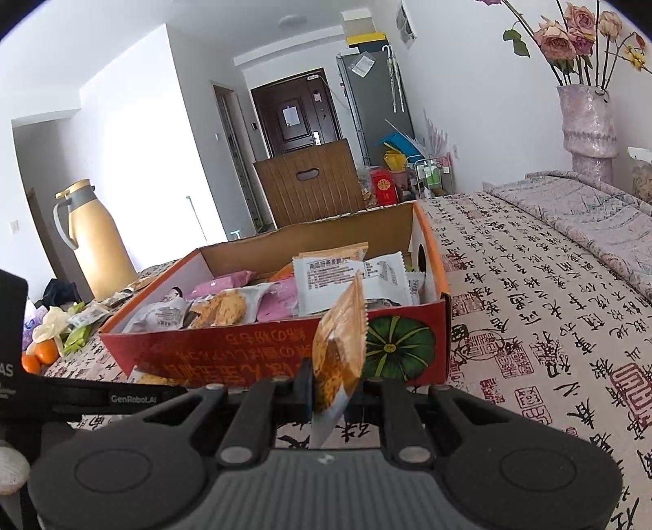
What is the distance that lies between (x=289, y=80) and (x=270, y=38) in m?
0.80

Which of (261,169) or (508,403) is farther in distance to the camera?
(261,169)

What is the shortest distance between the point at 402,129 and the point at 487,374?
115.50 inches

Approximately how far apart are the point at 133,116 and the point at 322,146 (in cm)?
240.6

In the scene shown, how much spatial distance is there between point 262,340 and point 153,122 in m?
3.02

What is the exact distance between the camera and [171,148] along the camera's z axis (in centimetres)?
230.4

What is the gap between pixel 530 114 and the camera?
2.285ft

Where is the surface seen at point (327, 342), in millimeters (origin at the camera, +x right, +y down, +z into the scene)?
(0, 16, 103)

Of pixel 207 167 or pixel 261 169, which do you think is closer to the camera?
pixel 261 169

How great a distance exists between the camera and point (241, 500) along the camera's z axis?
0.138 ft

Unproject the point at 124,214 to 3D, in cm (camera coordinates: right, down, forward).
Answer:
(-215.2, -85.7, 262.6)

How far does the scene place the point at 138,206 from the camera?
101.65 inches

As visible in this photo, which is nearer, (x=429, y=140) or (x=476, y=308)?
(x=476, y=308)

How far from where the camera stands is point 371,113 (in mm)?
2494

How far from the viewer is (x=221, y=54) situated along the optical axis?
2.93 metres

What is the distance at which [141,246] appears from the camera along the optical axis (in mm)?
2807

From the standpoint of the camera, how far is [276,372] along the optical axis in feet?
0.69

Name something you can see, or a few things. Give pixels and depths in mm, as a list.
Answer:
- calligraphy-print cloth (530, 326): 207 mm
- orange-and-white crisp packet (338, 351): 96 mm
